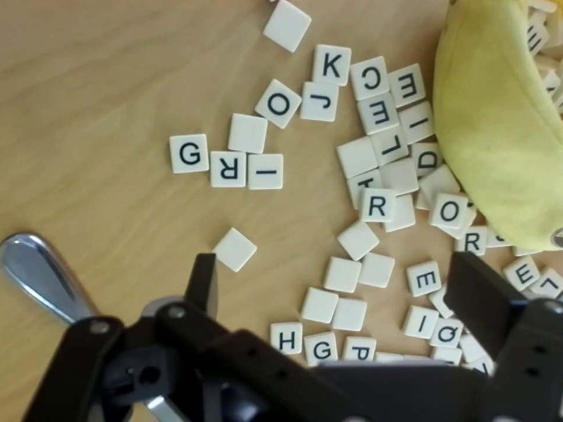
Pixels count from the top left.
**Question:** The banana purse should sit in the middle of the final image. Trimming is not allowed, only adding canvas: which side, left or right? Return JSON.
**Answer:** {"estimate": "right"}

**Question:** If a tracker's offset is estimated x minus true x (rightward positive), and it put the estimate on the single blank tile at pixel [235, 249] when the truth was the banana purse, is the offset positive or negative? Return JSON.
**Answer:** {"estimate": "negative"}

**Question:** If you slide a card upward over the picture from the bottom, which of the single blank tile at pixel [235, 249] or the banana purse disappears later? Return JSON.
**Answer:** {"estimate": "the banana purse"}

